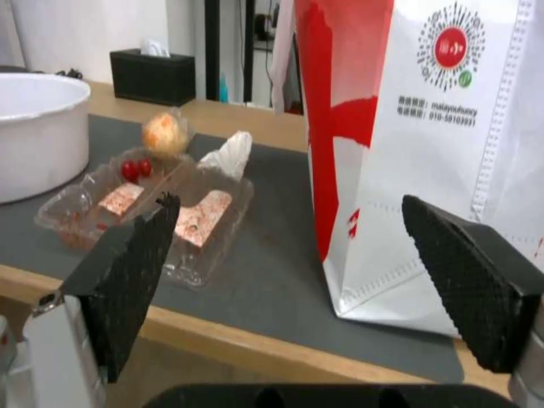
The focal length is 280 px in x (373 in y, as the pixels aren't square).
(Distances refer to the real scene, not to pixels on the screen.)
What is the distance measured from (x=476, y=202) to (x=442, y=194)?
0.088 ft

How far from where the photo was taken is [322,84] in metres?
0.268

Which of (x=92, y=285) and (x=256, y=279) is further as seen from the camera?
(x=256, y=279)

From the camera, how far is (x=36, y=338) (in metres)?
0.063

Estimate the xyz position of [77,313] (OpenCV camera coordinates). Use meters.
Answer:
(-0.049, 0.021, 0.069)

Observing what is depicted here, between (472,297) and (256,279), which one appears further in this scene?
(256,279)

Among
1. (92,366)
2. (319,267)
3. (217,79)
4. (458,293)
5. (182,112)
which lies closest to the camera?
(92,366)

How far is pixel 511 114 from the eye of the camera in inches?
8.09

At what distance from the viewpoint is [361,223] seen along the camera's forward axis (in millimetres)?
254

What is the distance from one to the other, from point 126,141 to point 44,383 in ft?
1.920

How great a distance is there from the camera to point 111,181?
0.390m

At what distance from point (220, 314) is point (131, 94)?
0.702m

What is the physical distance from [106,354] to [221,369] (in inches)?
8.69

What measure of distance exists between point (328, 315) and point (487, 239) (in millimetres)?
217

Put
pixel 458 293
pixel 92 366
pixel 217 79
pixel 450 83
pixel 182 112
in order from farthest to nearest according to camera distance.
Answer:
pixel 217 79 > pixel 182 112 > pixel 450 83 > pixel 458 293 > pixel 92 366

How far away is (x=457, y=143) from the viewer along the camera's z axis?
0.218m

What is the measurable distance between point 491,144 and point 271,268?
230 millimetres

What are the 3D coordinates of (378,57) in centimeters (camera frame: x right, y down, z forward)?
(8.4, -8.5, 21.9)

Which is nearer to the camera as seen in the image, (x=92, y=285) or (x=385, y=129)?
(x=92, y=285)

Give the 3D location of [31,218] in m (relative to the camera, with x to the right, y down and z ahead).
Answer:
(-0.318, 0.018, 0.360)

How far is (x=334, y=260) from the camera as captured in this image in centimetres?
28.7

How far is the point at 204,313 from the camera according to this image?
0.278 metres

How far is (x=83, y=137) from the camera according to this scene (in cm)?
43.4
